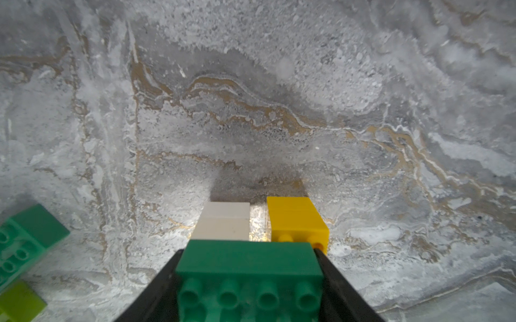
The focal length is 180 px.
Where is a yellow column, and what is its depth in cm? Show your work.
Location: (296, 220)
Opposite edges: (270, 225), (327, 225)
Span in the image = 327 - 270 = 57 px
Actual span ≈ 3.1 cm
Depth = focal length · actual span / span in the image = 180 · 3.1 / 57 = 9.8 cm
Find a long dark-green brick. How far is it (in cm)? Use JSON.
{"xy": [248, 278], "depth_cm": 7.1}
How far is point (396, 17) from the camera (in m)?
0.11
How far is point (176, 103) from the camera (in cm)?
12.2
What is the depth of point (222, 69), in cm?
11.7
